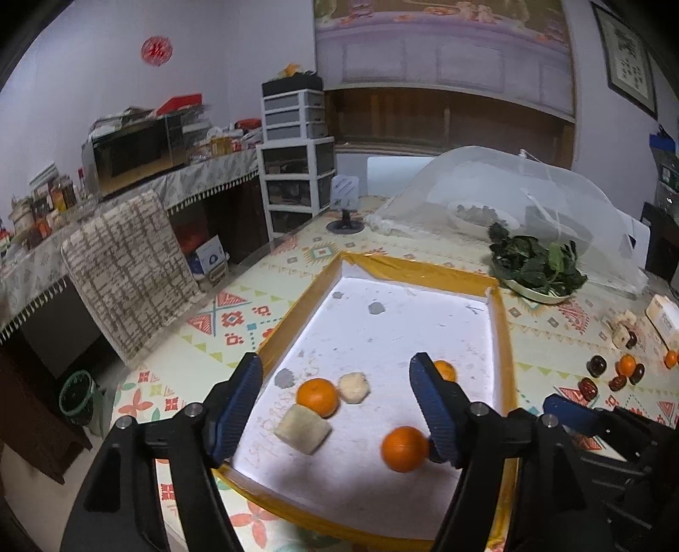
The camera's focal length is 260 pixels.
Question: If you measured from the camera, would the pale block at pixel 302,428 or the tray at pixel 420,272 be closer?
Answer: the pale block

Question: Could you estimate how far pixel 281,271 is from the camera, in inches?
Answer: 16.4 in

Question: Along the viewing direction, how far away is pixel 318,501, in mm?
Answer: 147 mm

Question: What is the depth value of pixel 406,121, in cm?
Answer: 132.0 cm

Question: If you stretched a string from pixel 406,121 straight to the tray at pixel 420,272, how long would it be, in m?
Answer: 1.429 m

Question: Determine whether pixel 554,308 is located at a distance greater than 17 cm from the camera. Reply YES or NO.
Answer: YES

